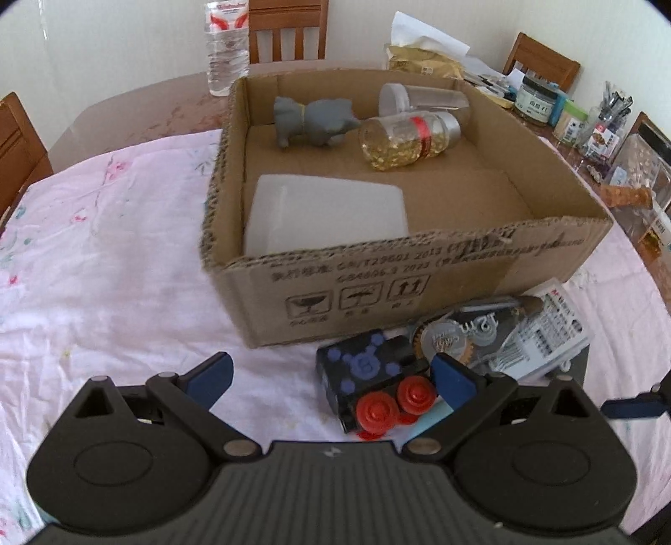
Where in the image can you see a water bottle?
[227, 46]

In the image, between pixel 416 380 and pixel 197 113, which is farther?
pixel 197 113

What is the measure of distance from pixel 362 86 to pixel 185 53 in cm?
103.5

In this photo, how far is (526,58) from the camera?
91.8 cm

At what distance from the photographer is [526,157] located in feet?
0.736

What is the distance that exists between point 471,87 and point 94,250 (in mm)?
404

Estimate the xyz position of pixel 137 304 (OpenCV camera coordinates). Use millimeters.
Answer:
(-129, 15, 179)

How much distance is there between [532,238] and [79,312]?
288 millimetres

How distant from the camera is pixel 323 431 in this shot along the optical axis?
0.485 feet

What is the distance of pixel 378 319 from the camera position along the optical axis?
169mm

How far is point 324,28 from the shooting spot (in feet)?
2.819

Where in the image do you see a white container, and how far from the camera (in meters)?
[327, 218], 0.157 meters

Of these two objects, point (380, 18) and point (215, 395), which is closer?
point (215, 395)

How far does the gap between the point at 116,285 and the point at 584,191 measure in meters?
0.348

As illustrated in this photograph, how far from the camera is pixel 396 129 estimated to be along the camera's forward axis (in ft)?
0.722

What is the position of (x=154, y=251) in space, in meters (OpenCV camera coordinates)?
(-0.132, -0.023, 0.205)

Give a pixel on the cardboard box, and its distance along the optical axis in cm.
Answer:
[420, 277], 14.2 cm

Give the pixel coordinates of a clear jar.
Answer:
[424,99]

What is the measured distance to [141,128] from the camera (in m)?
0.328

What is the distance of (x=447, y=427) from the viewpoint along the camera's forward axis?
66 mm

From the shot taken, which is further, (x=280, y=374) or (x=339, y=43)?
(x=339, y=43)

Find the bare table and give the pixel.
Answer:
(139, 113)
